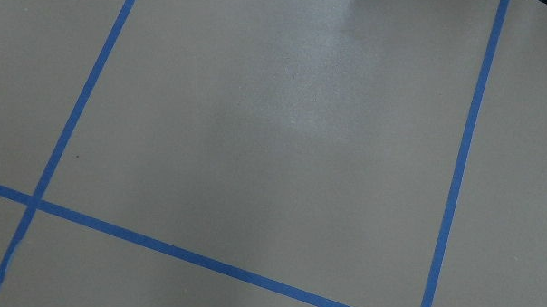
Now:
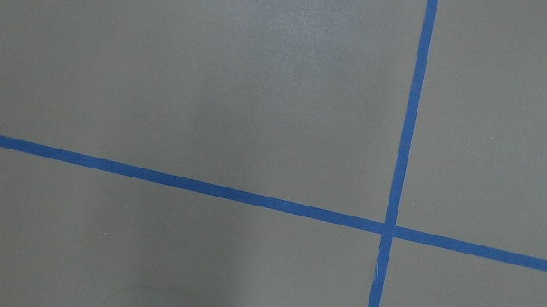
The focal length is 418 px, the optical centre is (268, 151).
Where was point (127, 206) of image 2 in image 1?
[184, 290]
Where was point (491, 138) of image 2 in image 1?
[516, 257]
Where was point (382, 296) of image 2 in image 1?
out of view
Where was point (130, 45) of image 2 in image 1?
[202, 144]
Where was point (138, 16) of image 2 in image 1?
[211, 119]
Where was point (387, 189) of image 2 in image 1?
[419, 297]
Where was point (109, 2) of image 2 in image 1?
[187, 104]
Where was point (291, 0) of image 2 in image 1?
[345, 116]
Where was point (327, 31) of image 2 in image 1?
[375, 147]
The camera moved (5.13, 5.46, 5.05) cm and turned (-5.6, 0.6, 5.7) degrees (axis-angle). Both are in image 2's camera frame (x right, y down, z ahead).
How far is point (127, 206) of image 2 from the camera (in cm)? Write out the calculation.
In image 1: (184, 290)
Lens distortion: small
Corrected for the turn = (184, 290) rotated by (5.6, -0.6, -5.7) degrees = (194, 254)
Shift in x = 194 − 127 = 67 px
Pixels from centre = 194 − 268 = -74 px
Depth = (focal length × move right − pixels from centre × move ahead) / shift = (418 × 5.13 − (-74) × 5.05) / 67 = (2144.34 − (-373.7)) / 67 = 2518.04 / 67 = 37.6 cm
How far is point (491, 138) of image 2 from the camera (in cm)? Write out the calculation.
In image 1: (516, 257)
Lens distortion: small
Corrected for the turn = (516, 257) rotated by (5.6, -0.6, -5.7) degrees = (513, 190)
Shift in y = 190 − 138 = 52 px
Pixels from centre = 190 − 151 = 39 px
Depth = (focal length × move down − pixels from centre × move ahead) / shift = (418 × 5.46 − 39 × 5.05) / 52 = (2282.28 − 196.95) / 52 = 2085.33 / 52 = 40.1 cm
